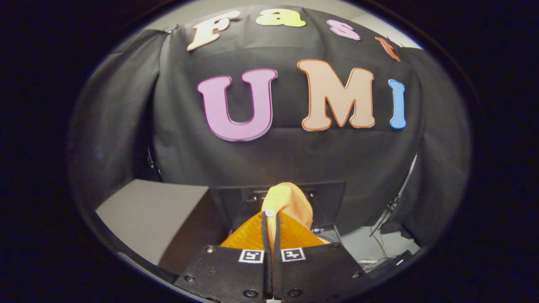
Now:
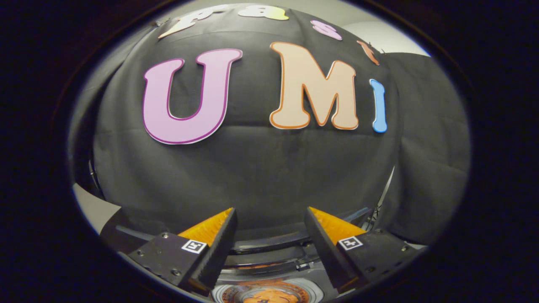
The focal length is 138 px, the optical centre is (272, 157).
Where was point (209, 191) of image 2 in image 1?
[261, 166]
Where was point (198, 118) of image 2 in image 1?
[253, 123]
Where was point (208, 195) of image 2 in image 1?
[261, 169]
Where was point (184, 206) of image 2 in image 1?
[243, 177]
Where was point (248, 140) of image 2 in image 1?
[286, 136]
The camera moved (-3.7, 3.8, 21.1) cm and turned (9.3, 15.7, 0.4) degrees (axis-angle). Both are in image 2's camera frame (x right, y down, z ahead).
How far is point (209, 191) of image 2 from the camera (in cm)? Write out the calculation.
Same point in image 1: (261, 166)
Lens distortion: too large to triangulate
Estimated depth ~ 30.1 cm
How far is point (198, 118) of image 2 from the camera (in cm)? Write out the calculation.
Same point in image 1: (253, 123)
Lens distortion: too large to triangulate
Estimated depth ~ 25.4 cm
